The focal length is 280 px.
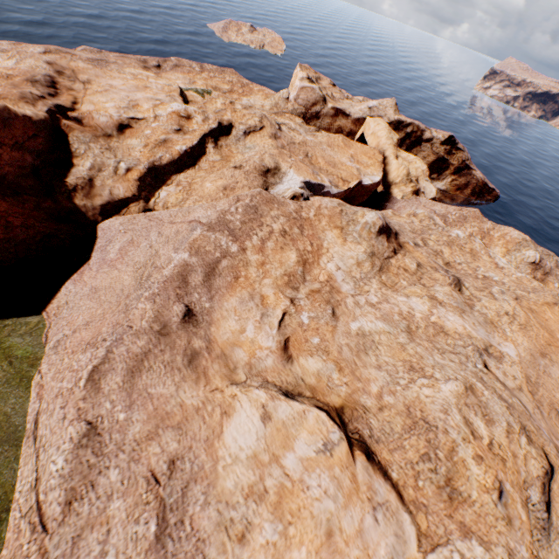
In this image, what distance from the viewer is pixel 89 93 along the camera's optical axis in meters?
31.3

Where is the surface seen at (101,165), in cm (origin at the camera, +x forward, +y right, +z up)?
(2528, -1608, 1031)

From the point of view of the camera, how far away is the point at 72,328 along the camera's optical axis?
16031 mm

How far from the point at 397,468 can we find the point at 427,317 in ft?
36.9

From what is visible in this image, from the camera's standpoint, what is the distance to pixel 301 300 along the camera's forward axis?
20.3 m

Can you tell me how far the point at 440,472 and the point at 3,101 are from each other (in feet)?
118

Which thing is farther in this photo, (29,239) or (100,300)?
(29,239)

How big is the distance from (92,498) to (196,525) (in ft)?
13.0

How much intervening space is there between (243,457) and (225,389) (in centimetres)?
322

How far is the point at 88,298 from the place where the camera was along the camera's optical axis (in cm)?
1770

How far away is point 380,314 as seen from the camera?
69.5ft

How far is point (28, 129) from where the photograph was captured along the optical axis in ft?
70.8

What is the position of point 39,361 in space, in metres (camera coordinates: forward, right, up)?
(14.41, -12.36, -4.21)

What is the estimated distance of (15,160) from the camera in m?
19.9

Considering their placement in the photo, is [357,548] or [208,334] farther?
[208,334]

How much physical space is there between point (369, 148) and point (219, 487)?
156ft

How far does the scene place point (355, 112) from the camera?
54.8 metres

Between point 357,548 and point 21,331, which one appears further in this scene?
point 21,331

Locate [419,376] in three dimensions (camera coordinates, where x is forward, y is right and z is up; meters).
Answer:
(16.84, 8.45, -5.87)

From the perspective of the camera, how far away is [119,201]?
24.4 metres

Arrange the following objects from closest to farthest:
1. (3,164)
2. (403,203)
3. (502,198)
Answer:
(3,164)
(403,203)
(502,198)

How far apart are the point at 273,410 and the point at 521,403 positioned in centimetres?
1566

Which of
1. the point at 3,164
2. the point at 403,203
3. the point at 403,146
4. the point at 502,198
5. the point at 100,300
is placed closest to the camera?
the point at 100,300
